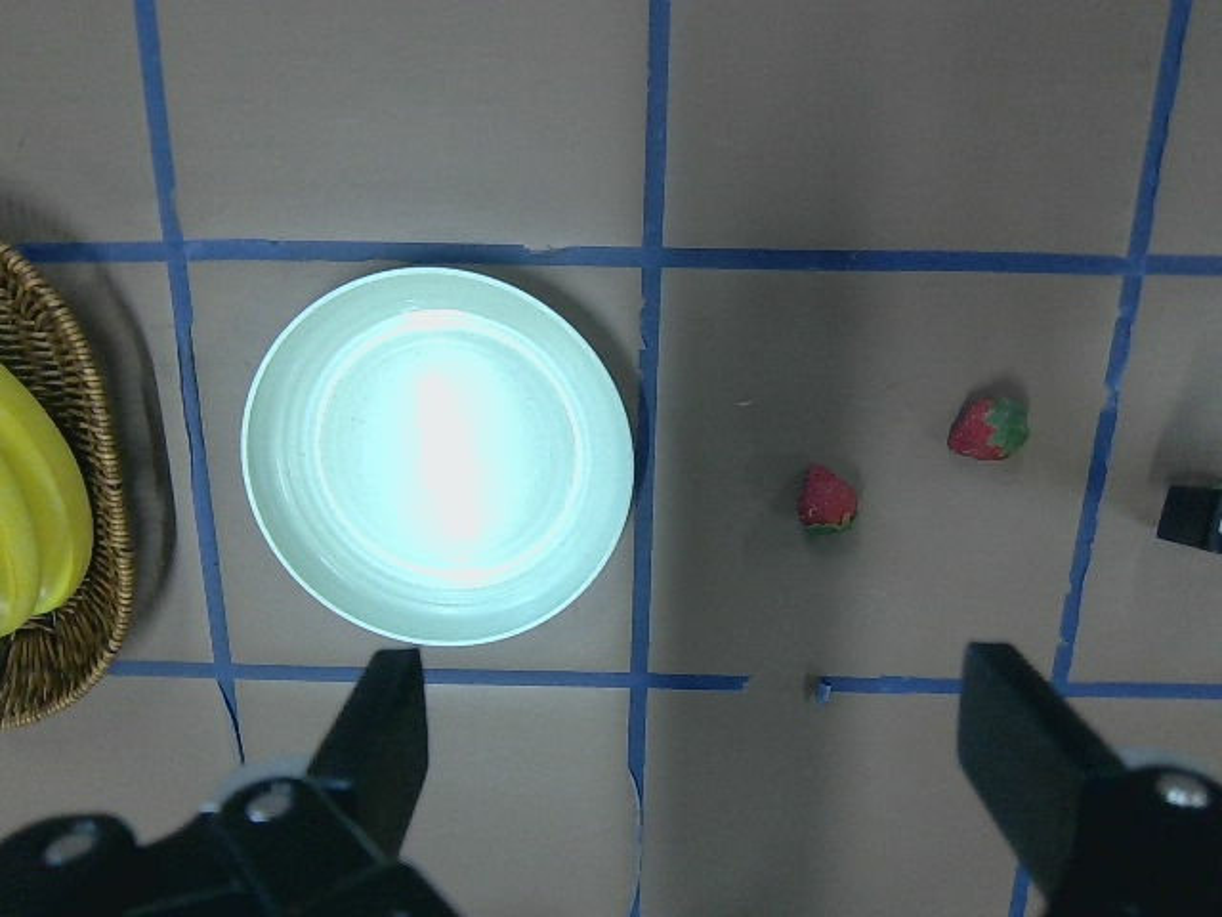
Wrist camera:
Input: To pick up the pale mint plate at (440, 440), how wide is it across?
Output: ~19.6 centimetres
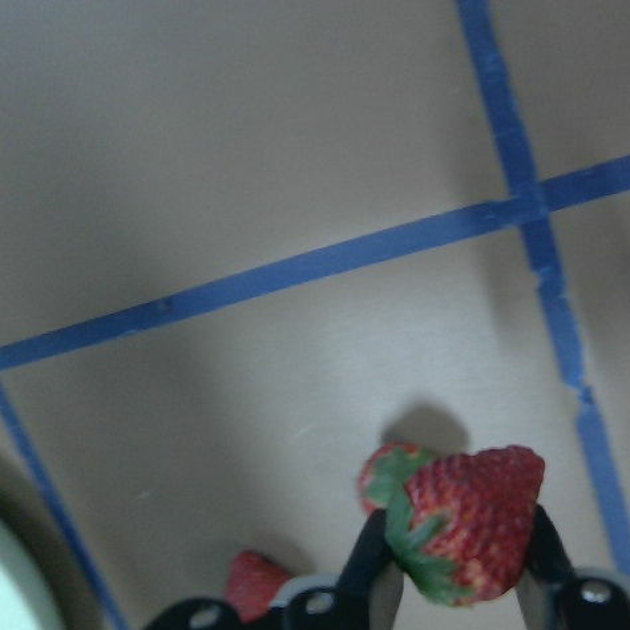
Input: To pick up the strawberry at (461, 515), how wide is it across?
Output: ~3.2 centimetres
